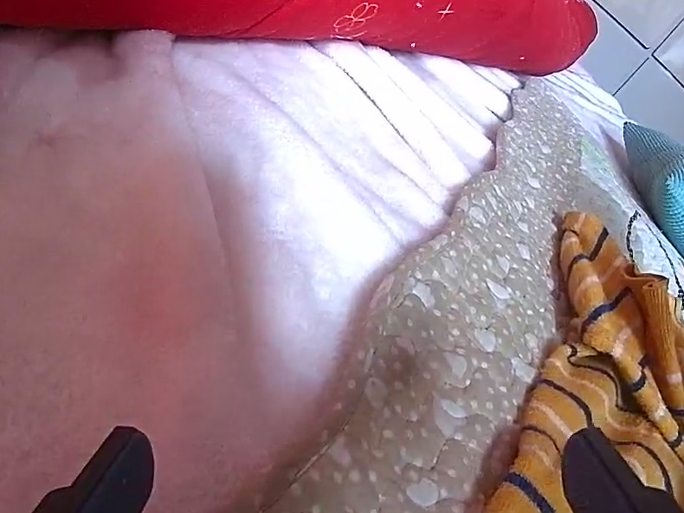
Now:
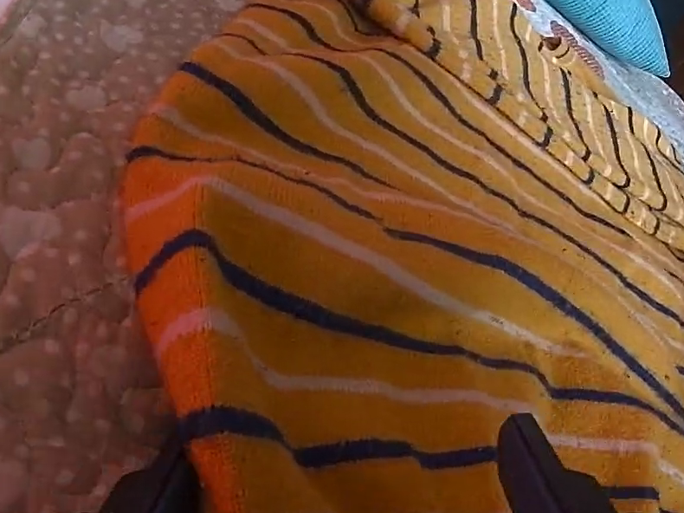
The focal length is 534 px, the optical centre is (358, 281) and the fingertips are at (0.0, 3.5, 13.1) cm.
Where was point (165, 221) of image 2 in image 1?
out of view
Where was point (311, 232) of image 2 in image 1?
out of view
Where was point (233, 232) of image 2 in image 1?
out of view
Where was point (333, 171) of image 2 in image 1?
out of view
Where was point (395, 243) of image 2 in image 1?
out of view
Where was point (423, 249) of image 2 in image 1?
out of view
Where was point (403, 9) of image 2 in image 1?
[664, 402]
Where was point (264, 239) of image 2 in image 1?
out of view
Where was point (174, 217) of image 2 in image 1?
out of view
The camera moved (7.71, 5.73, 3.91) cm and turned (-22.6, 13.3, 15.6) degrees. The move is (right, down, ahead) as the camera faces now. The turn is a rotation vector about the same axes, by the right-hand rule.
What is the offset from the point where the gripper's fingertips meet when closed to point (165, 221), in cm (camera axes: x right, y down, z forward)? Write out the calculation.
In image 1: out of view, so can't triangulate
Depth: about 12.4 cm
Right of the camera: about -4.7 cm
Down from the camera: about -1.5 cm
From the fingertips = (right, down, depth) - fingertips = (-4.7, -1.5, 12.4) - (0.0, 3.5, 13.1) = (-4.7, -5.0, -0.7) cm
Would the fingertips close on that exact spot? no
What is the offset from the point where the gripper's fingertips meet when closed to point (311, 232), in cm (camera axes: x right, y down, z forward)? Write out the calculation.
In image 1: out of view, so can't triangulate
Depth: about 14.5 cm
Right of the camera = (x - centre x) * depth / focal length = (311 - 358) * 14.5 / 534 = -1.3 cm
Down from the camera = (y - centre y) * depth / focal length = (232 - 281) * 14.5 / 534 = -1.3 cm
From the fingertips = (right, down, depth) - fingertips = (-1.3, -1.3, 14.5) - (0.0, 3.5, 13.1) = (-1.3, -4.8, 1.4) cm
Would the fingertips close on that exact spot? no
